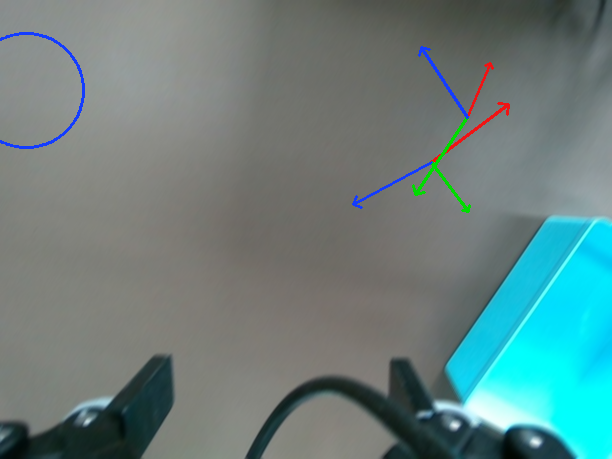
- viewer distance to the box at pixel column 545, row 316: 582 mm
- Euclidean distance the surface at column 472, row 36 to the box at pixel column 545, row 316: 437 mm
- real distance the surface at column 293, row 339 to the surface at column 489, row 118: 440 mm
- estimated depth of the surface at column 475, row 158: 537 mm
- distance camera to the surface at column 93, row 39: 501 mm
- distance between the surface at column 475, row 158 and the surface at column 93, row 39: 561 mm
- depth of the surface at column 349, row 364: 588 mm
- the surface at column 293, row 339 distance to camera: 579 mm
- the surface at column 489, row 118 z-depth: 527 mm
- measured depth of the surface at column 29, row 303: 560 mm
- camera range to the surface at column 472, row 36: 508 mm
